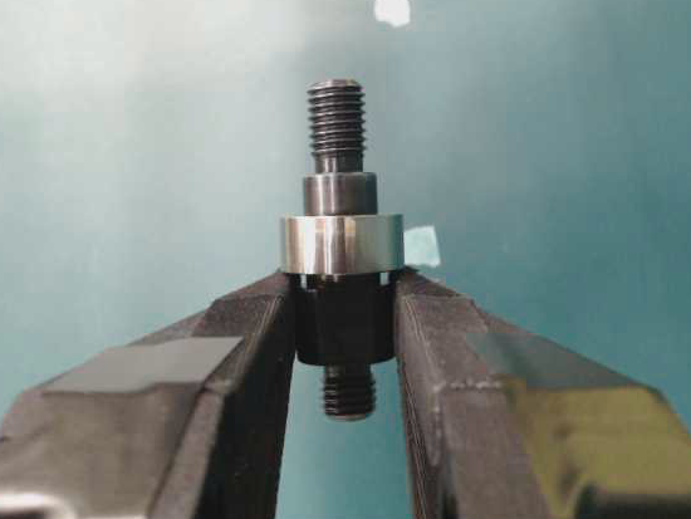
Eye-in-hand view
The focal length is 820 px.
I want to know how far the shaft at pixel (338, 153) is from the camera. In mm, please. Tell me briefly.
Roughly 149 millimetres from the viewpoint.
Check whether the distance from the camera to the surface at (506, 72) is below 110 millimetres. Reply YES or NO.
NO
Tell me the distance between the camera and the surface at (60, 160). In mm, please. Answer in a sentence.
I'd estimate 239 millimetres.
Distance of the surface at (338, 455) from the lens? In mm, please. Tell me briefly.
210 millimetres or so.
